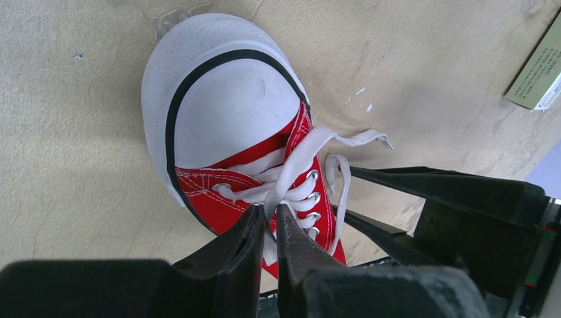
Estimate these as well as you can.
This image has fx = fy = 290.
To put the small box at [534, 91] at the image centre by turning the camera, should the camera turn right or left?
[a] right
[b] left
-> [a] right
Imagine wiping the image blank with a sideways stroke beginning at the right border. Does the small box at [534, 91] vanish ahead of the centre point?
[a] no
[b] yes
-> [b] yes
